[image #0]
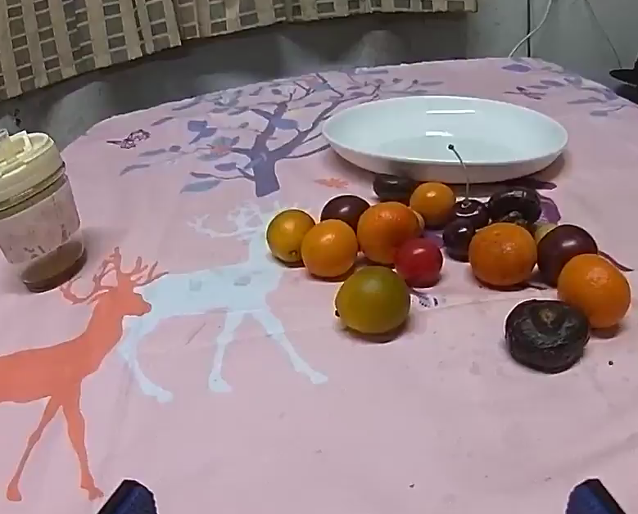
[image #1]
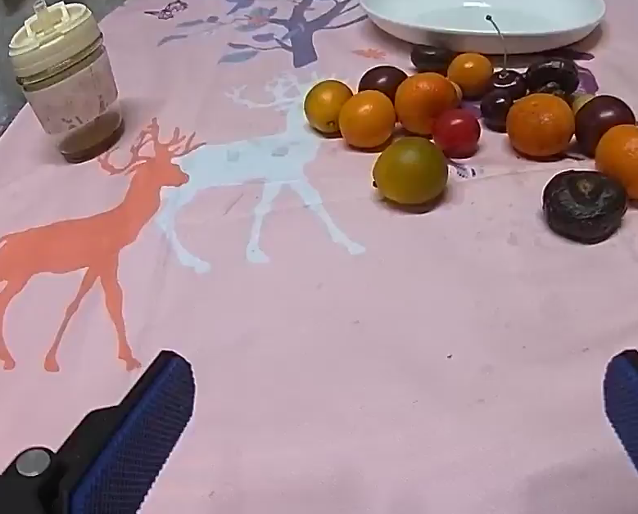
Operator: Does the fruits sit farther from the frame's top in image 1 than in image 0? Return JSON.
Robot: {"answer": "no"}
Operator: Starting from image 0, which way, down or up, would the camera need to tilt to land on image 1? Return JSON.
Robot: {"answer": "down"}
